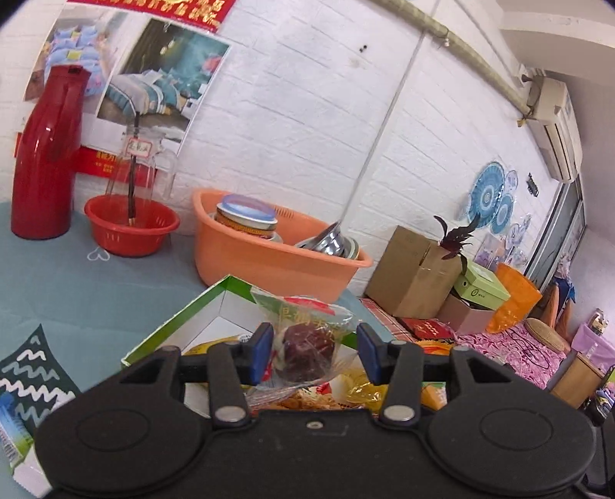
[request] is the spot at x=485, y=94 nearer to camera compared to the spot at x=247, y=329
[reply] nope
[request] Which of the spot at x=491, y=295 and the spot at x=516, y=198 is at the greater distance from the camera?
[reply] the spot at x=516, y=198
[request] Is the gap between the camera and the spot at x=138, y=194 smaller than 300 millimeters?
[reply] nope
[request] Which is closest to the camera between the spot at x=203, y=146 and the spot at x=476, y=249?
[reply] the spot at x=203, y=146
